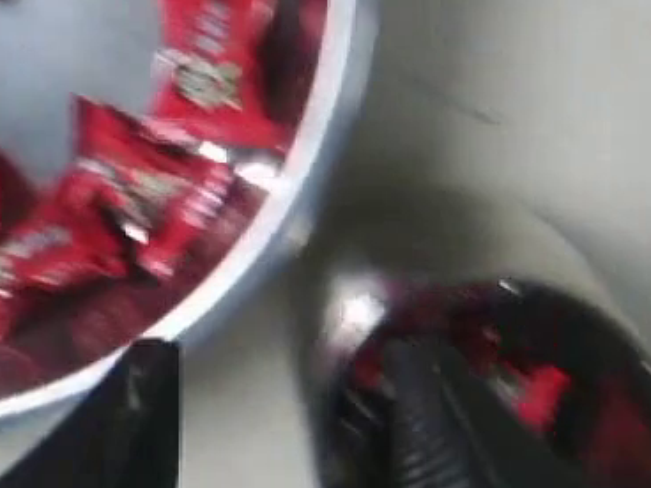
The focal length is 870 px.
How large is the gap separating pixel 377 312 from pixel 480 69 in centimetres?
8.3

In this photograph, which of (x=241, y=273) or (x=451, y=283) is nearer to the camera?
(x=451, y=283)

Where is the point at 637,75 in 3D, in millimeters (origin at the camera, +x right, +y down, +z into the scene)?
(76, -41, 213)

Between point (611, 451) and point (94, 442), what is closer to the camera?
point (94, 442)

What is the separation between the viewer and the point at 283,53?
7.84 inches

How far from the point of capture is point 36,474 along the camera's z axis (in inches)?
3.25

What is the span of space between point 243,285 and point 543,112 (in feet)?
0.290

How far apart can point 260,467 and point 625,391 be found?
0.110 m

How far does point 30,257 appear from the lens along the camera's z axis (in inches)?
8.13

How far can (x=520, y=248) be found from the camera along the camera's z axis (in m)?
0.179

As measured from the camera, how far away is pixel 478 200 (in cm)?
21.6

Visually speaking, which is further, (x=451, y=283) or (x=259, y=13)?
(x=259, y=13)

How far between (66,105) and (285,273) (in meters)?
0.070

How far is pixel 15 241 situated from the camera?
20.9cm

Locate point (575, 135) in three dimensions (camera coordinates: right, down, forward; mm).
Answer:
(62, -27, 218)

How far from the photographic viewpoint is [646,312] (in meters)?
0.229

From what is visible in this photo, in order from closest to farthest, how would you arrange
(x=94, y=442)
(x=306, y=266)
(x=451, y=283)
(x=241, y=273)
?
(x=94, y=442)
(x=451, y=283)
(x=241, y=273)
(x=306, y=266)

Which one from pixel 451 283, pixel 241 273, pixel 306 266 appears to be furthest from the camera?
pixel 306 266

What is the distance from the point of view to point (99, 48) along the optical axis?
210 mm

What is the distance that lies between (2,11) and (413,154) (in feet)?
0.352

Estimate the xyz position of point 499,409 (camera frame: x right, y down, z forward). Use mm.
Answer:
(19, 18, 99)

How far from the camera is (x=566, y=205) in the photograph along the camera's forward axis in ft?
0.730

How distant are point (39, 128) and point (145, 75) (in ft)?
0.099
